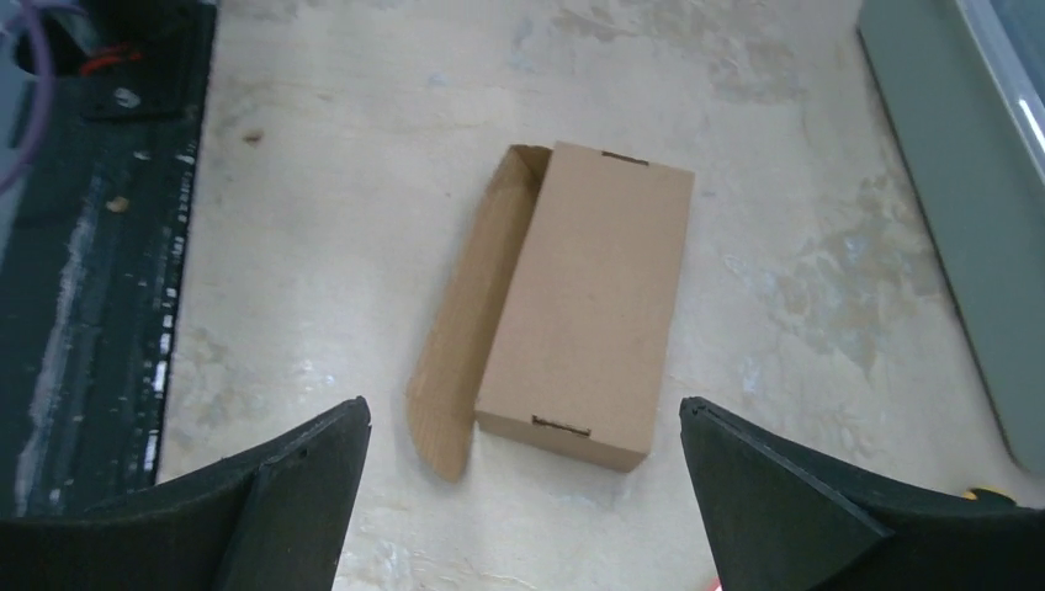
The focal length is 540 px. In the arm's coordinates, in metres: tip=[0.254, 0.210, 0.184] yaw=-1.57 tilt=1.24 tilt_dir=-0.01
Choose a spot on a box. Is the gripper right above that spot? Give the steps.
Box: pixel (546, 347)
Spot straight below the gripper: (517, 475)
Offset right in the image ≈ 0.014 m
Offset up in the image ≈ 0.059 m
Image right, in the arm's axes = (cos(yaw), sin(yaw)) = (cos(-1.57), sin(-1.57)) = (0.001, -1.000)
Image up, in the arm's axes = (-sin(yaw), cos(yaw)) = (1.000, 0.001)
Move = offset right · image right + offset up · image up = 0.014 · (0.001, -1.000) + 0.059 · (1.000, 0.001) = (0.059, -0.014) m
New position = tip + move = (0.254, 0.210) + (0.059, -0.014) = (0.313, 0.196) m
Distance to move = √(0.059² + (-0.014)²) = 0.061 m
Lined up (within 0.02 m)? 0.061 ≥ 0.02, so no
